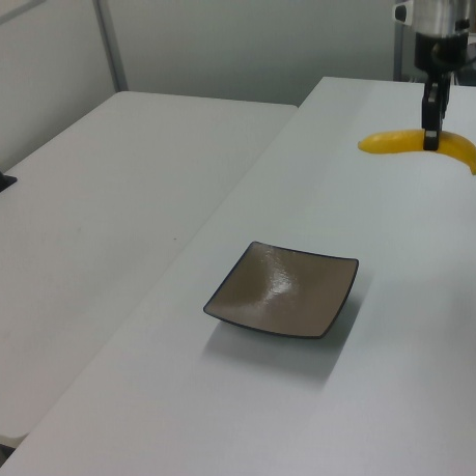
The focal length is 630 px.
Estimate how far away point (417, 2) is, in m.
0.889
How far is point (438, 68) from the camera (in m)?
0.917
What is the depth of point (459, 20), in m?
0.874
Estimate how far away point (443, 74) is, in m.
0.919
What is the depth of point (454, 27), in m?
0.878
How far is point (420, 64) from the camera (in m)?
0.931
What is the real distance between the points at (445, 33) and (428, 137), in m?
0.163
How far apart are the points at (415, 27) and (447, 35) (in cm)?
4.8
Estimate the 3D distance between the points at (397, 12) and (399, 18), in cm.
0.9
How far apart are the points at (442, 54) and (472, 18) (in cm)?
6.2
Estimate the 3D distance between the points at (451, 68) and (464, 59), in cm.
2.6
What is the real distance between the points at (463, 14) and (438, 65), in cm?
7.7
